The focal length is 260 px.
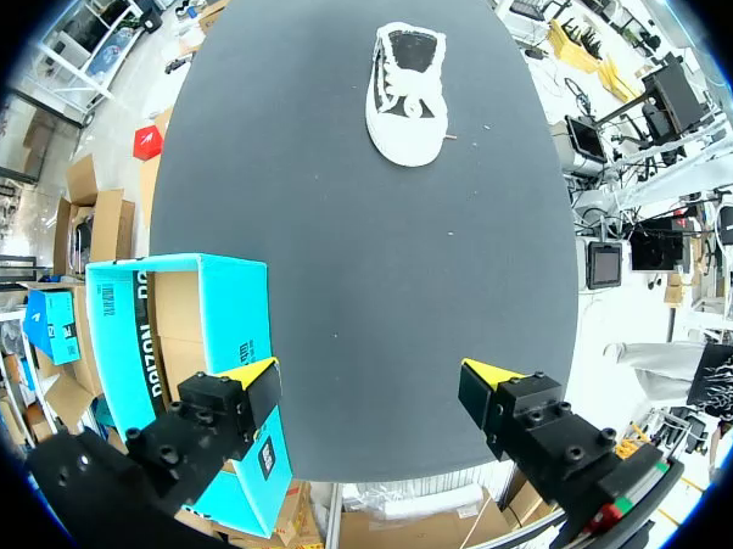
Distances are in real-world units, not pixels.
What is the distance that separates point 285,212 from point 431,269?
0.198 metres

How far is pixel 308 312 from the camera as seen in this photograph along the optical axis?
314 mm

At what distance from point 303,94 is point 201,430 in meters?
0.409

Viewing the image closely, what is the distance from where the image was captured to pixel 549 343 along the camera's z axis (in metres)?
0.316

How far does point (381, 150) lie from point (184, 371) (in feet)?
1.429

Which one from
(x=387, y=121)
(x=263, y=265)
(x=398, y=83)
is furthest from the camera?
(x=263, y=265)

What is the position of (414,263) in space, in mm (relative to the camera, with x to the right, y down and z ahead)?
(59, -14, 313)

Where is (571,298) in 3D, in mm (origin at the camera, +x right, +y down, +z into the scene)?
(328, 40, 315)

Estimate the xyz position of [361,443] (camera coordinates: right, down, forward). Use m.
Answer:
(-0.009, 0.247, 0.317)

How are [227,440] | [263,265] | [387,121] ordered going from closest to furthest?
[227,440] → [387,121] → [263,265]

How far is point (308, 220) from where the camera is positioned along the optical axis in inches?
12.28

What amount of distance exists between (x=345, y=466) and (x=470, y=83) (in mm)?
645

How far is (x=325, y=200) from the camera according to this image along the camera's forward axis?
312mm

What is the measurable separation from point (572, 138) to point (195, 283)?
4.394 ft

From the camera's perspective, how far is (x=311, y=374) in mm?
315

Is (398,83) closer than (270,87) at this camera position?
Yes

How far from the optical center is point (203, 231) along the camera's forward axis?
31.2cm

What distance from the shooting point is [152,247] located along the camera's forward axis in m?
0.314

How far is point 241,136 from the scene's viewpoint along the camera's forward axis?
310 millimetres

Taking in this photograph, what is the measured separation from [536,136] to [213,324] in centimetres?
50.2

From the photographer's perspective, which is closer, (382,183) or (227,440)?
(227,440)

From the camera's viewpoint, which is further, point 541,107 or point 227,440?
point 541,107

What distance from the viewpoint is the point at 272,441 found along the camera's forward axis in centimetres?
26.7
